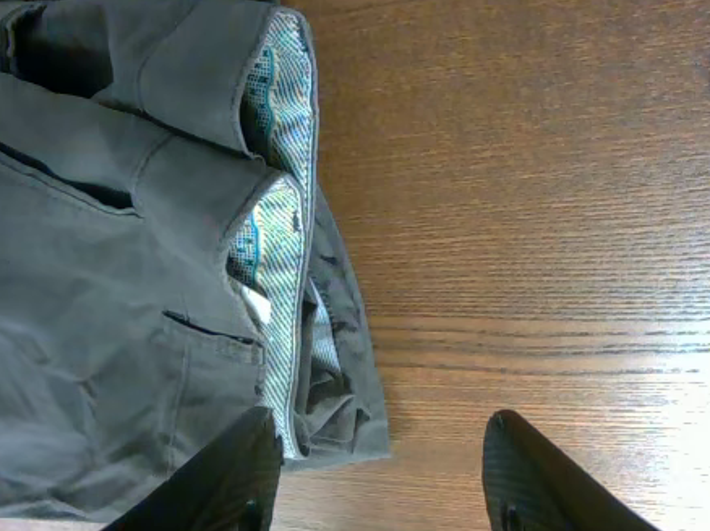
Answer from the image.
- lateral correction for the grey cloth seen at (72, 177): Left.
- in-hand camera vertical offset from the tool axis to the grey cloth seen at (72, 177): Up by 16 millimeters.
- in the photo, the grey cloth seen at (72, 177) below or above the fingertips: Above.
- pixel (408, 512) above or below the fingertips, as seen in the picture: Below.
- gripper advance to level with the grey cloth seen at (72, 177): 103 millimeters.
